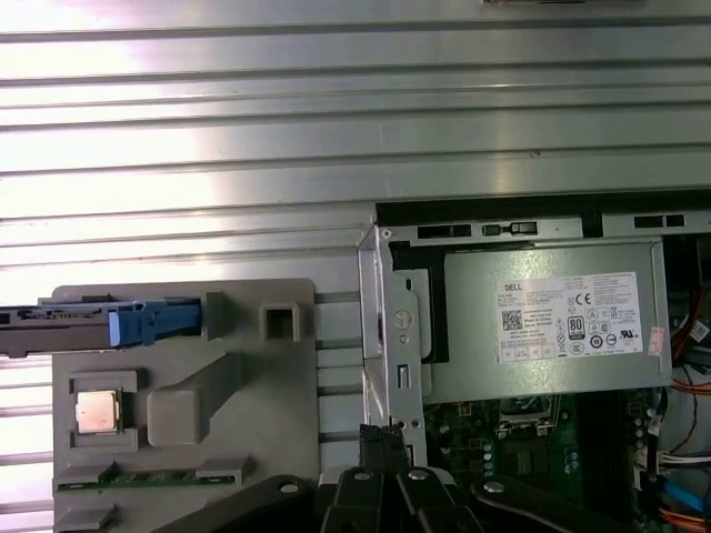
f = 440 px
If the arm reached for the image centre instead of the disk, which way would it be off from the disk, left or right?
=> Right
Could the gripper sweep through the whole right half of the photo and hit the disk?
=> No
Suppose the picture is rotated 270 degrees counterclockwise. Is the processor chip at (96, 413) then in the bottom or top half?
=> Top
